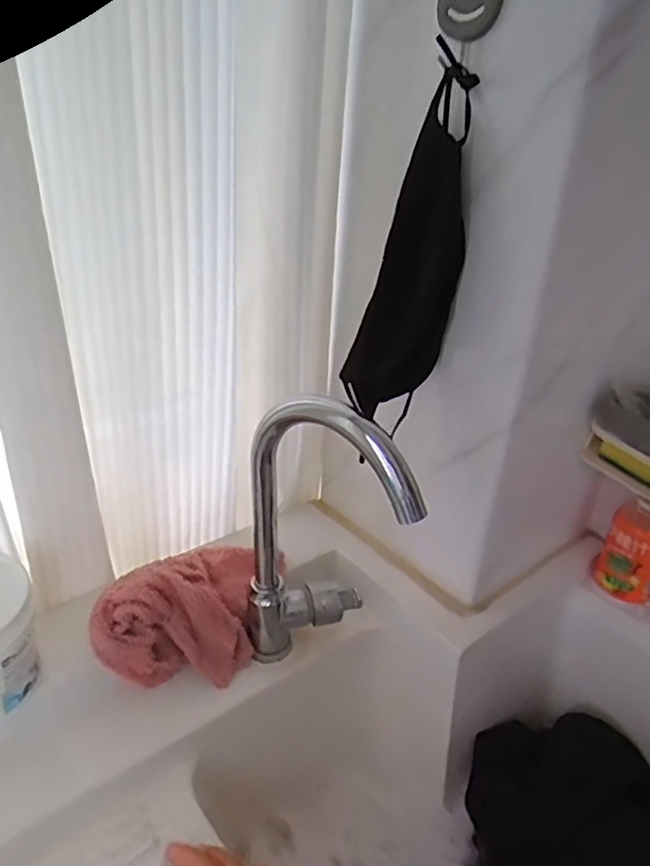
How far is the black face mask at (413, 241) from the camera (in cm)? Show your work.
Endpoints: (472, 72), (369, 422)
Physical size ≈ 33.1 cm
Apparent size = sqrt((472 - 369)^2 + (422 - 72)^2) = 365 px
Focal length ≈ 600 px
Distance = focal length * physical size / apparent size = 600 * 33.1 / 365 = 54.4 cm
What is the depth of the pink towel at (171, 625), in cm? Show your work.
Endpoints: (89, 620), (249, 618)
Physical size ≈ 16.3 cm
Apparent size = sqrt((249 - 89)^2 + (620 - 618)^2) = 160 px
Distance = focal length * physical size / apparent size = 600 * 16.3 / 160 = 61.1 cm
